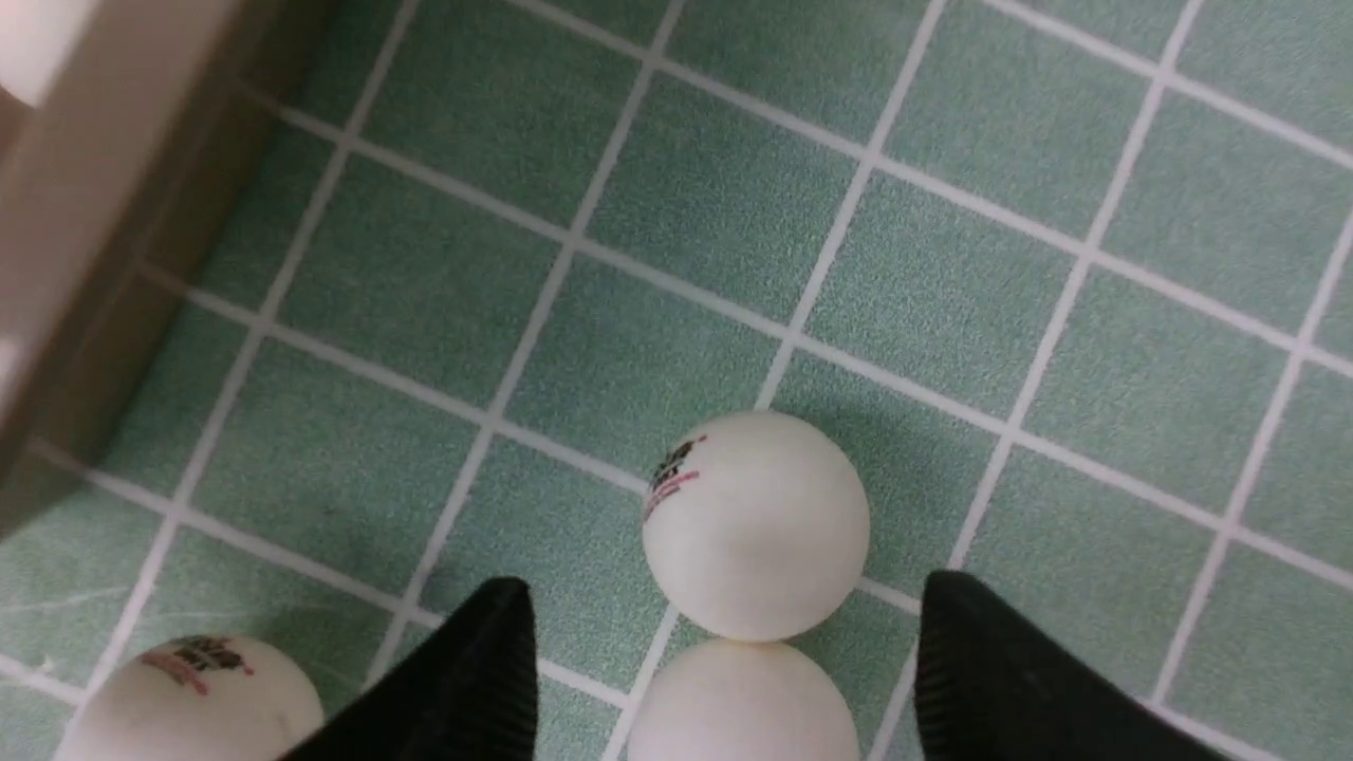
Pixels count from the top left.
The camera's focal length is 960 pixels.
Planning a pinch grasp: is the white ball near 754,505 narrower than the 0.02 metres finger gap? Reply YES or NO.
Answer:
NO.
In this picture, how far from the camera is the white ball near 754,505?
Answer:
15.6 centimetres from the camera.
